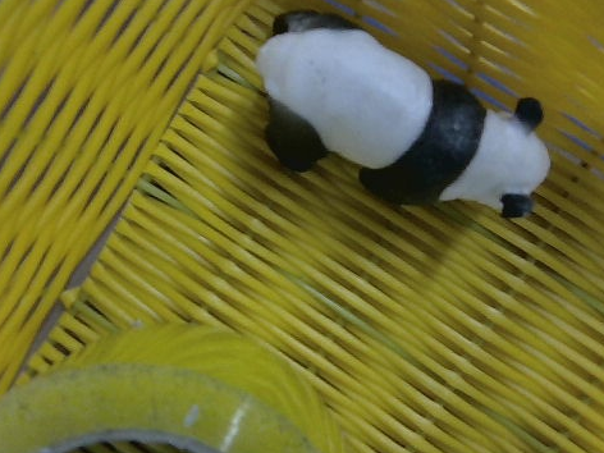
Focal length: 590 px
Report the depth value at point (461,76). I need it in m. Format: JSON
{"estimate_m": 0.171}
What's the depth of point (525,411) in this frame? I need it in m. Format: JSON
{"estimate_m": 0.182}
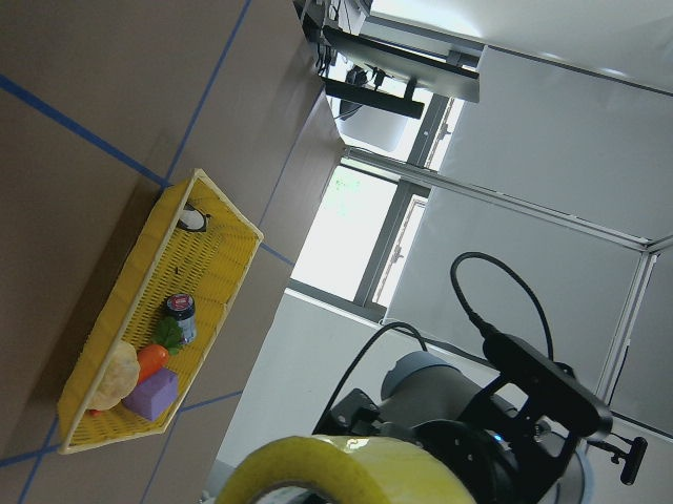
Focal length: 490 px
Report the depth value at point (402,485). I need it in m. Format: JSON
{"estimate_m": 0.163}
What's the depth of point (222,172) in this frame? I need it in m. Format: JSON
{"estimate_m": 0.840}
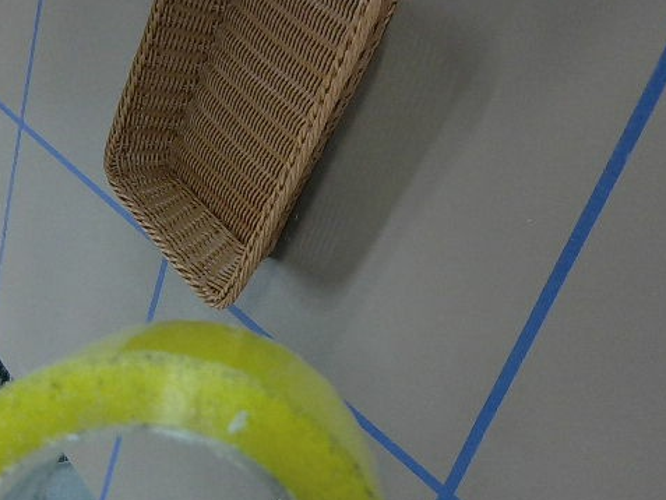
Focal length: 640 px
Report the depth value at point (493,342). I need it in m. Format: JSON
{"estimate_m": 0.485}
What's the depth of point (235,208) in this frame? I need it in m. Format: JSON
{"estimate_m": 0.638}
